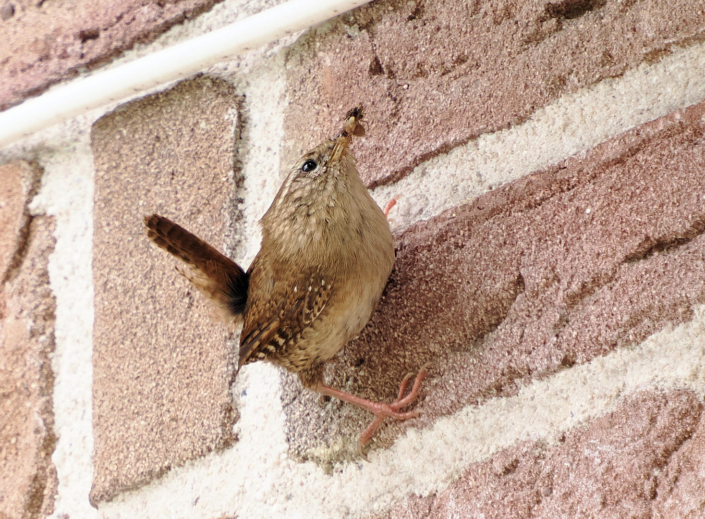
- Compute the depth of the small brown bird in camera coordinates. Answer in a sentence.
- The depth is 0.257 meters.
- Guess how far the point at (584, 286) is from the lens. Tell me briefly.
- 0.214 meters.
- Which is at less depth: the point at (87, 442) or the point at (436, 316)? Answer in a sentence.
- The point at (436, 316) is in front.
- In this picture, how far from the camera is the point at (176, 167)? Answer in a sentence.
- The point at (176, 167) sits about 0.276 meters away.
